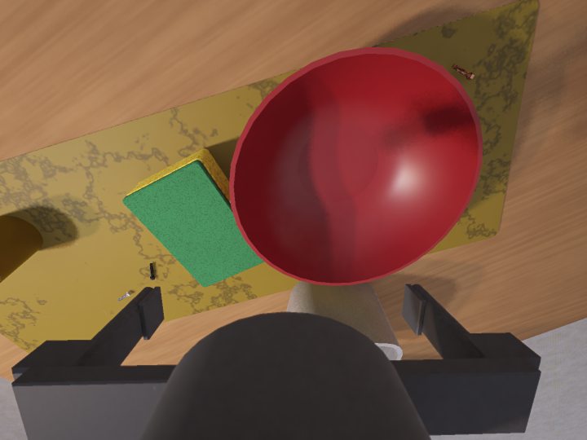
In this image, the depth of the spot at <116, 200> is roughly 24 cm.
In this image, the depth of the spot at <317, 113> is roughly 21 cm.
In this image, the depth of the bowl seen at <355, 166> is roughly 24 cm.
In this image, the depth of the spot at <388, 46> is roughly 19 cm.
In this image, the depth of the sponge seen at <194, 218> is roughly 22 cm.
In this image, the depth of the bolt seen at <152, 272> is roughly 28 cm.
